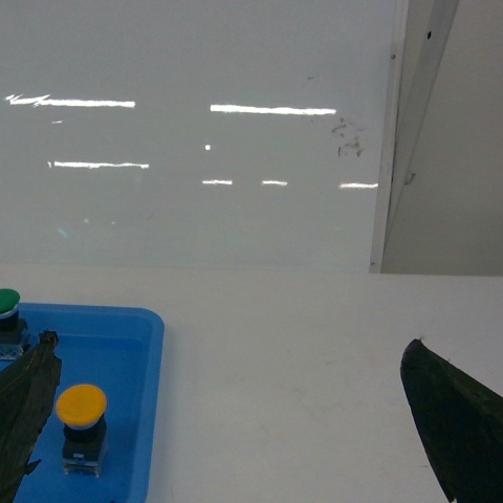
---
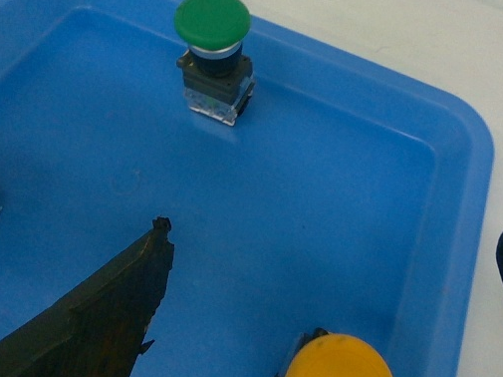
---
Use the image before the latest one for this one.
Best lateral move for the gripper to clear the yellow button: right.
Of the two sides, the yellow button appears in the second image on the right.
